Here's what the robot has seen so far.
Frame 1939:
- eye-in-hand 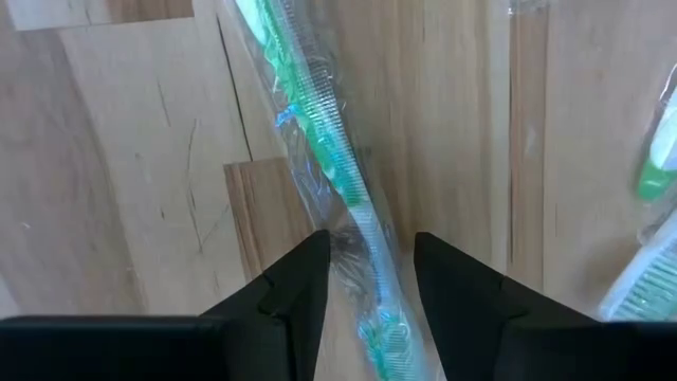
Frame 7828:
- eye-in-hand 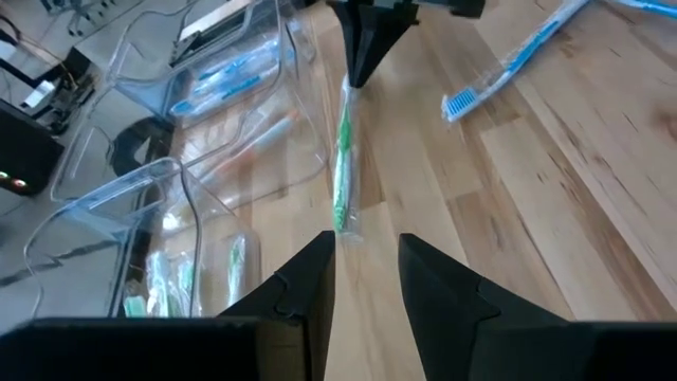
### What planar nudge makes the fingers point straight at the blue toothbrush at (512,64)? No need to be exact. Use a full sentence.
The in-plane displacement between the gripper axis and the blue toothbrush at (512,64) amounts to 5 inches right and 2 inches up.

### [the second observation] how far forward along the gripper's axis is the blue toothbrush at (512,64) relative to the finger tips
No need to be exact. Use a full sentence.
Depth-wise, along the approach, the blue toothbrush at (512,64) lies in front of the fingers by 8 inches.

